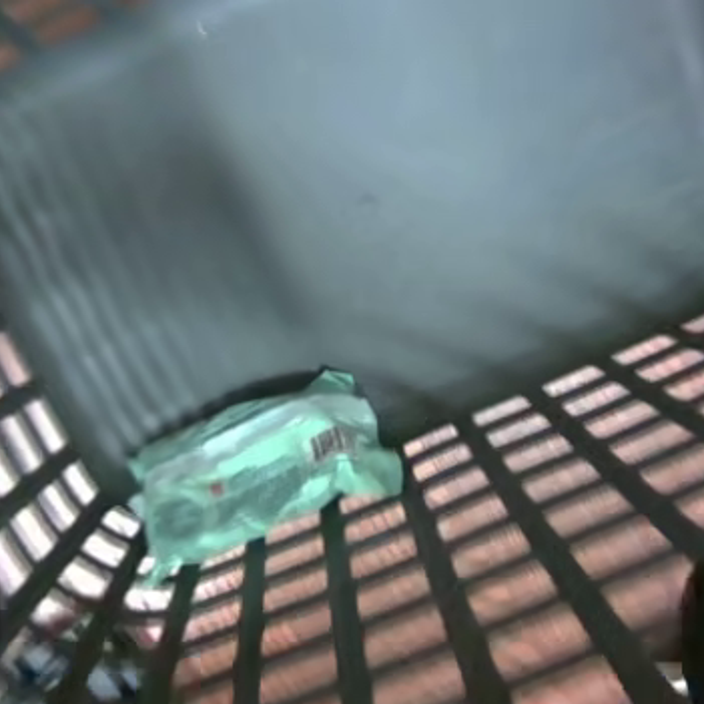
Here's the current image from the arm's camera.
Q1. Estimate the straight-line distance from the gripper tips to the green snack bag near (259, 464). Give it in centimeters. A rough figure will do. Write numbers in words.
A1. Twenty centimetres

